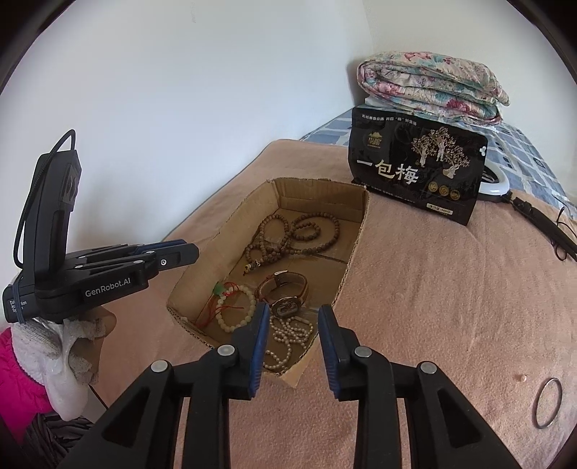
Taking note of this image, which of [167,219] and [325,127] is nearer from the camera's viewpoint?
[167,219]

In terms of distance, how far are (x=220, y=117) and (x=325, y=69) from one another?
54.8cm

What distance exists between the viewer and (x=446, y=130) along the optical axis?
0.228 metres

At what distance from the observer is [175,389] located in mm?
61

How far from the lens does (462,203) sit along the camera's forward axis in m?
0.259

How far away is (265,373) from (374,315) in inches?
5.43

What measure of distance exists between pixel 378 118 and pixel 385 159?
0.233ft

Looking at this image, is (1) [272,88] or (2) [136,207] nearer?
(2) [136,207]

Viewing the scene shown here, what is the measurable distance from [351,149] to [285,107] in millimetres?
374

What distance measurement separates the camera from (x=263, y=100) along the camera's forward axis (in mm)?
511

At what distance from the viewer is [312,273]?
282 millimetres

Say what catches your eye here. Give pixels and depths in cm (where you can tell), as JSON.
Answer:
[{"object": "folded floral quilt", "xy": [429, 87], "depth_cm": 63.5}, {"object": "black snack bag", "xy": [415, 170], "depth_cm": 29.8}, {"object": "cream bead bracelet", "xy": [234, 310]}, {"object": "black cable", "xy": [560, 223]}, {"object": "brown-strap watch", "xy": [285, 292]}, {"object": "open cardboard box", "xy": [357, 231]}]

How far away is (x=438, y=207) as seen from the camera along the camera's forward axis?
29.5 centimetres

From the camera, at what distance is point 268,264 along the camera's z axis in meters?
0.308

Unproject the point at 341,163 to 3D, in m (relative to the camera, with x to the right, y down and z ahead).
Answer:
(0.116, -0.196, 0.465)

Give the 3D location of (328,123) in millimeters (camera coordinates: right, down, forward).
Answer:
(150, -495, 757)

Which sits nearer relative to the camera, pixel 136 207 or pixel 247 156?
pixel 136 207

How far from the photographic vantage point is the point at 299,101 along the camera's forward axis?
620 mm
